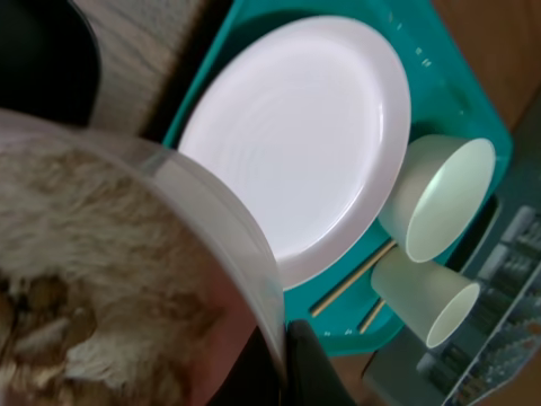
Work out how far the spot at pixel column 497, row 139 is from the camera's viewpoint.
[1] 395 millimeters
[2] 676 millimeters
1
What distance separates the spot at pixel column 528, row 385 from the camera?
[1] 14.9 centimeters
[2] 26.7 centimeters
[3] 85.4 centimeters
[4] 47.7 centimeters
3
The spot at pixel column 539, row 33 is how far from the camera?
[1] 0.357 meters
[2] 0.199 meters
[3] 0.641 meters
1
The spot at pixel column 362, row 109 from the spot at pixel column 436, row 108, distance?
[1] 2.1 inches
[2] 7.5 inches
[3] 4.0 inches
3
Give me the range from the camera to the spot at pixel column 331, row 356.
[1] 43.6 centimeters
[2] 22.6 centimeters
1
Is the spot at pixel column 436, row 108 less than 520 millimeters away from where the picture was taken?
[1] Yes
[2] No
1
